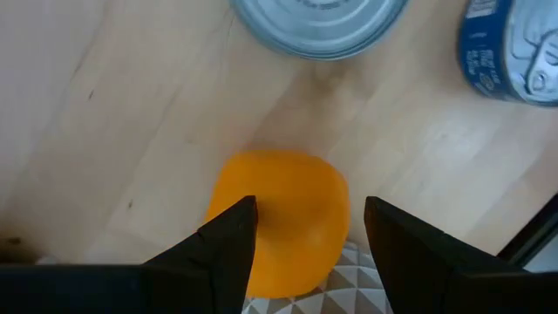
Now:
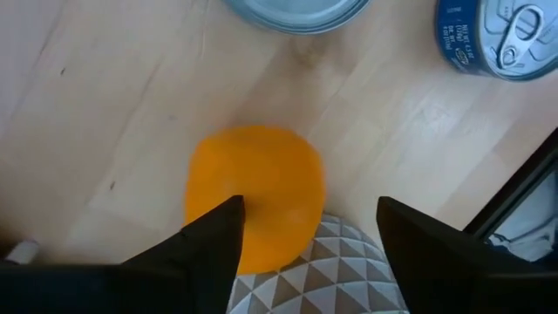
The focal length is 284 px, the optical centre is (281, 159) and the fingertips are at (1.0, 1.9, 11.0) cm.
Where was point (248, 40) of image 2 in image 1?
[268, 66]
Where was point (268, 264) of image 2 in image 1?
[282, 288]
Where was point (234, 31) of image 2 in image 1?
[255, 57]
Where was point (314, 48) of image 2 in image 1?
[333, 74]
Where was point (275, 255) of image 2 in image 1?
[290, 278]
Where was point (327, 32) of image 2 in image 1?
[348, 58]
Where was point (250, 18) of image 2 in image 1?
[272, 45]
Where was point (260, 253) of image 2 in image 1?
[275, 274]
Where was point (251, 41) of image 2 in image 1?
[271, 67]
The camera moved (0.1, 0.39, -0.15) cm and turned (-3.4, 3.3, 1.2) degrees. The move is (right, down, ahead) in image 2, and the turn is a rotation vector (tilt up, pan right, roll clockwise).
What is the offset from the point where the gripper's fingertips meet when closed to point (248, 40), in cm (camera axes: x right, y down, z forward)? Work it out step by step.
In image 1: (268, 66)
Lens distortion: small
With the camera's turn undone = (268, 66) rotated by (3.4, -3.3, -1.2) degrees = (249, 47)
Shift in y = 47 - 40 = 7 px, too small to triangulate
Estimated depth ~ 15.4 cm
Right of the camera = (x - centre x) * depth / focal length = (248 - 281) * 15.4 / 284 = -1.8 cm
Down from the camera = (y - centre y) * depth / focal length = (40 - 159) * 15.4 / 284 = -6.5 cm
Offset = (right, down, depth) - fingertips = (-1.8, -6.5, 15.4) - (1.0, 1.9, 11.0) = (-2.8, -8.4, 4.4) cm
Would closing now pinch that exact spot? no
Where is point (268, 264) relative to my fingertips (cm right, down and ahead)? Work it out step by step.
In image 1: (282, 288)
Lens distortion: small
With the camera's turn undone = (282, 288) rotated by (3.4, -3.3, -1.2) degrees = (268, 268)
Shift in y = 268 - 264 = 4 px, too small to triangulate
Estimated depth ~ 11.8 cm
Right of the camera = (x - centre x) * depth / focal length = (268 - 281) * 11.8 / 284 = -0.5 cm
Down from the camera = (y - centre y) * depth / focal length = (264 - 159) * 11.8 / 284 = 4.4 cm
Offset = (right, down, depth) - fingertips = (-0.5, 4.4, 11.8) - (1.0, 1.9, 11.0) = (-1.5, 2.5, 0.8) cm
Would closing now pinch that exact spot? no
